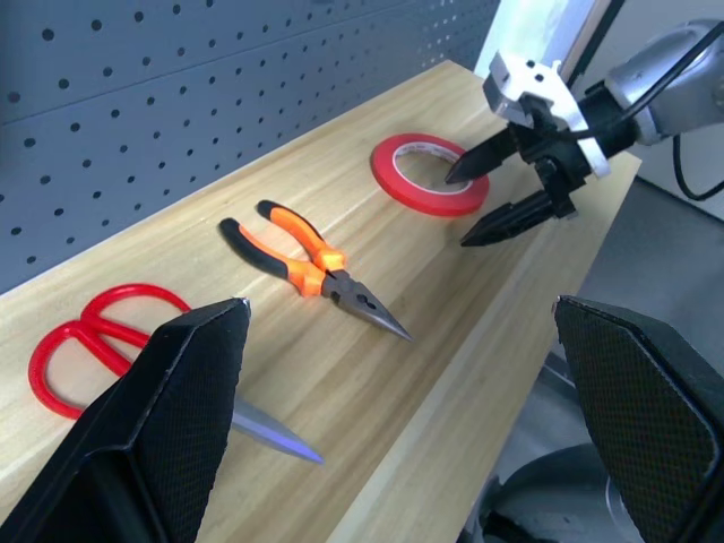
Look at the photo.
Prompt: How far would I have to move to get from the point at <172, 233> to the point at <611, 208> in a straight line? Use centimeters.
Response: about 41.7 cm

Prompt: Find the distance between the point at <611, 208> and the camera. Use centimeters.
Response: about 45.2 cm

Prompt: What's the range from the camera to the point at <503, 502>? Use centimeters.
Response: about 47.9 cm

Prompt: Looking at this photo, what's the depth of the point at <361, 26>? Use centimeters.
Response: about 40.0 cm

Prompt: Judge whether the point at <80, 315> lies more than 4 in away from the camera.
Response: yes

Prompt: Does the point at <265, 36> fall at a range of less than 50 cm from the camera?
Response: yes

